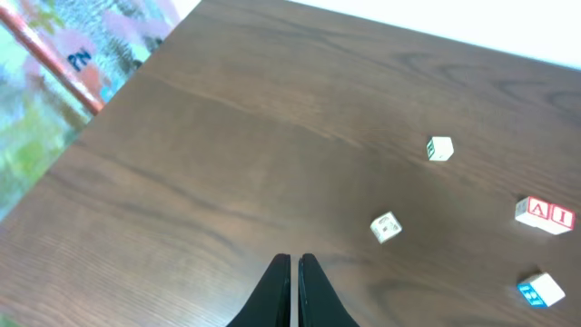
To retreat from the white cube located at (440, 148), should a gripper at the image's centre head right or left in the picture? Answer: Left.
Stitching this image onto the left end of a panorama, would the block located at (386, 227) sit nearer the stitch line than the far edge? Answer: Yes.
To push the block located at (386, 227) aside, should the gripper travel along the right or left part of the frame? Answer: Right.
